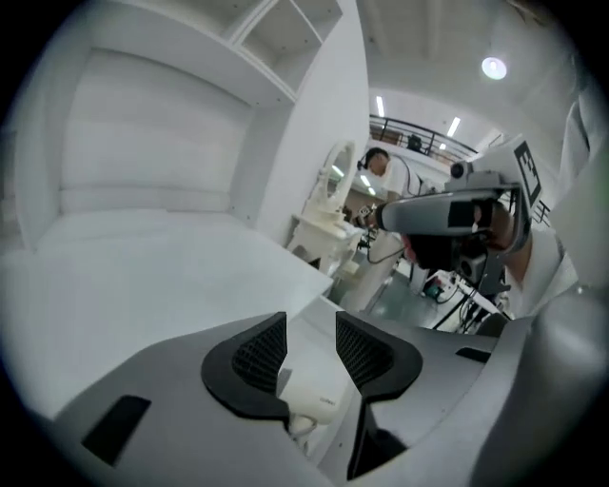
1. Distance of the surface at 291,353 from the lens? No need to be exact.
12 in
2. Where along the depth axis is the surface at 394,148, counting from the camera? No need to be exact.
111 in
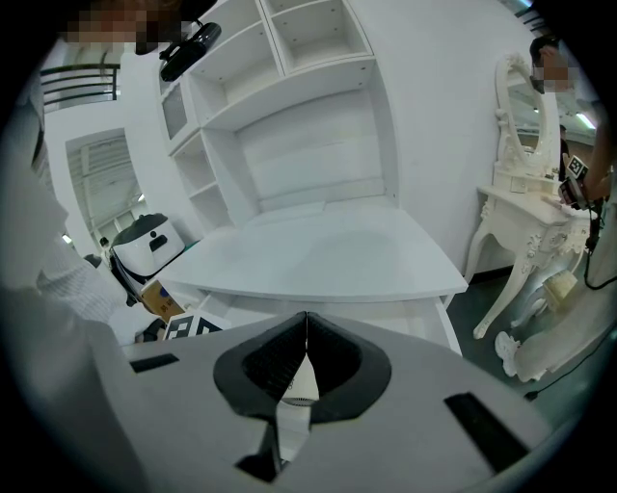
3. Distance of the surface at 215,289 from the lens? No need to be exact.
12 in
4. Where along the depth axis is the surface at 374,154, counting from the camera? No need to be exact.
23 in
